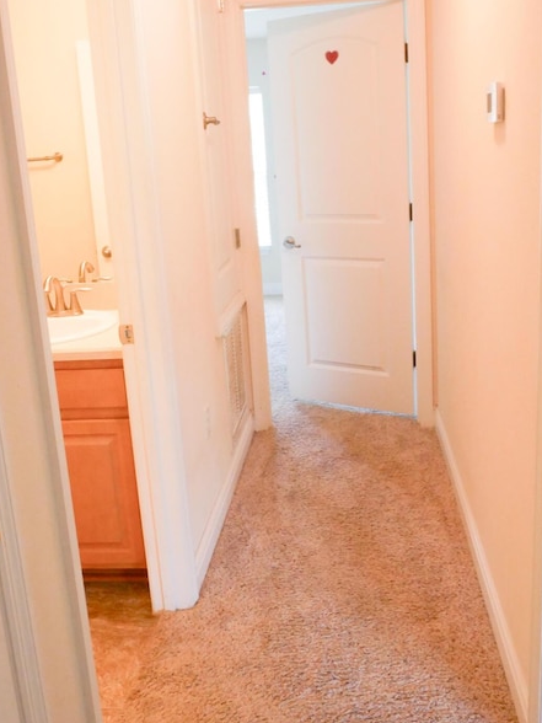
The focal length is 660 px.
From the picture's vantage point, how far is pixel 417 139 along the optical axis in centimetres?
301

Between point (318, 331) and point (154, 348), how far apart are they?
1863 mm

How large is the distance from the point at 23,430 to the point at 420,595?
58.1 inches

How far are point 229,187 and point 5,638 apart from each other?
2.31 metres

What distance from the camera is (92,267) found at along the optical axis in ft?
8.03

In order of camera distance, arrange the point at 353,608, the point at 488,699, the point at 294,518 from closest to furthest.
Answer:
the point at 488,699, the point at 353,608, the point at 294,518

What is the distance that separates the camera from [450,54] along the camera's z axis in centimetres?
239

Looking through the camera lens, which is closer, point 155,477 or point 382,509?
point 155,477

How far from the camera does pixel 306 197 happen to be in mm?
3466

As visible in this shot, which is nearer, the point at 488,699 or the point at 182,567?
the point at 488,699

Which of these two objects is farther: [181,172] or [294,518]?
[294,518]

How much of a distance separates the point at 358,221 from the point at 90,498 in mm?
1935

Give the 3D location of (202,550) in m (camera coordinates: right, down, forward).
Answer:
(-0.23, 0.63, 2.32)

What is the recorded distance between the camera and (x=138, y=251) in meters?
1.81

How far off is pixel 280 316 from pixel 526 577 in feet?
14.0

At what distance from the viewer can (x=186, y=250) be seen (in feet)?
7.20

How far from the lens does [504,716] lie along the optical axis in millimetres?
1678

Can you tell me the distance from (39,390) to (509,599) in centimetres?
133

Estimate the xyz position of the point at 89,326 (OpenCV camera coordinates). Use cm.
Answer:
(-62, -12, 230)

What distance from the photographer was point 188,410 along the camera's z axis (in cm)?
220

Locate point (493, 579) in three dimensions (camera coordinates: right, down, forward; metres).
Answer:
(0.66, 0.64, 2.00)

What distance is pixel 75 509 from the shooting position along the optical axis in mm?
2141

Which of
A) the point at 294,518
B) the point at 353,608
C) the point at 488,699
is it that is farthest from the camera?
the point at 294,518
